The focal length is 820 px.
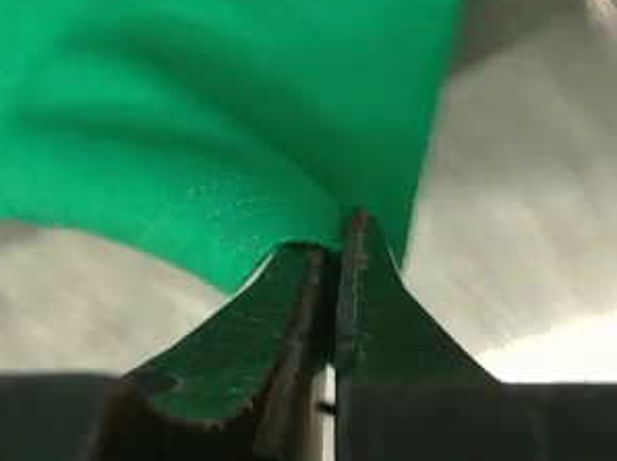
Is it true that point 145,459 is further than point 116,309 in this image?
No

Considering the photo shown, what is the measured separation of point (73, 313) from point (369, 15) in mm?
200

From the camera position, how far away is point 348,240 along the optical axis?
0.128 meters

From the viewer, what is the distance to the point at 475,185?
22.3 cm

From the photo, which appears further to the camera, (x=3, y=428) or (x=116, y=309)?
(x=116, y=309)

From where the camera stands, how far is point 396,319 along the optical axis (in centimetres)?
9.6

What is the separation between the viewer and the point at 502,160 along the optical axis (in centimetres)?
21.7

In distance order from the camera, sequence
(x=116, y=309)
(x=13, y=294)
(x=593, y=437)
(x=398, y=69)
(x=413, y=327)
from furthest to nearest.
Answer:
(x=13, y=294)
(x=116, y=309)
(x=398, y=69)
(x=413, y=327)
(x=593, y=437)

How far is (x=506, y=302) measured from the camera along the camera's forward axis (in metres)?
0.228

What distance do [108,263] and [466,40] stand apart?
0.178 metres

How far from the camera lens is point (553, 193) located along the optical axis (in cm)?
21.0

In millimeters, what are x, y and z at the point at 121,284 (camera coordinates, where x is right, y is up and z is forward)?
(-72, -20, 327)

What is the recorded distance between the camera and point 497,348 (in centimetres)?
23.3

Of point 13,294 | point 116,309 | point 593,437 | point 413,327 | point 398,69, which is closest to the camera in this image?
point 593,437

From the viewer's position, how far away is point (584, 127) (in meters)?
0.200

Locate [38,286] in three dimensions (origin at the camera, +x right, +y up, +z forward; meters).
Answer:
(-0.115, -0.023, 0.360)

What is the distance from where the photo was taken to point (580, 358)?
0.218 metres

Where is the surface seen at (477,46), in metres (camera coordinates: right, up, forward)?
(0.045, 0.049, 0.212)

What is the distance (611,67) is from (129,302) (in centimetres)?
20.8

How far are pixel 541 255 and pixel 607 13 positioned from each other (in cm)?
6.6

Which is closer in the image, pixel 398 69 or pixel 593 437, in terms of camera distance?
pixel 593 437

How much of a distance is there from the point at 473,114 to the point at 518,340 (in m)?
0.064
